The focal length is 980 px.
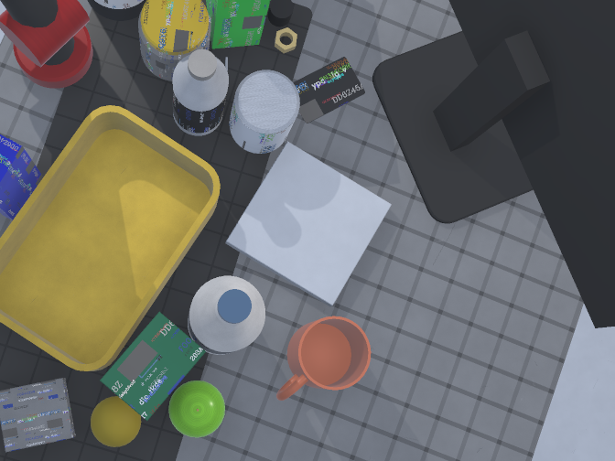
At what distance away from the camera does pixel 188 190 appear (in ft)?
3.879

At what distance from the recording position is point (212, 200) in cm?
110.3

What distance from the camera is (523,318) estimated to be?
1.219 metres

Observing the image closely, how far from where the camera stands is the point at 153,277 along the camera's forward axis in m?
1.162

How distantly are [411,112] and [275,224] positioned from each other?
224 millimetres

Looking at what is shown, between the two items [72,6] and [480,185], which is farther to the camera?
[480,185]

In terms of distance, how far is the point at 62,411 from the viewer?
1.102 metres

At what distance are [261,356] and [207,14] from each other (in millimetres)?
403

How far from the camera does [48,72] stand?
1.148 meters

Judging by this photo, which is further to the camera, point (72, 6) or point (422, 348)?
point (422, 348)

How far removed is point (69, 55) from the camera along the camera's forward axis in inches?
45.17

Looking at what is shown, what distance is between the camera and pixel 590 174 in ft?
3.165

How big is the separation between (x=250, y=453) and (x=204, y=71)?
0.449 m

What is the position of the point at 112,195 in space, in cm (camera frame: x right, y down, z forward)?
(-23.3, -4.2, 116.9)

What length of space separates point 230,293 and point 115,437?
12.13 inches

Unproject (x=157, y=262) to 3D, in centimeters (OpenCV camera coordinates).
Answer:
(-17.8, 3.8, 116.5)
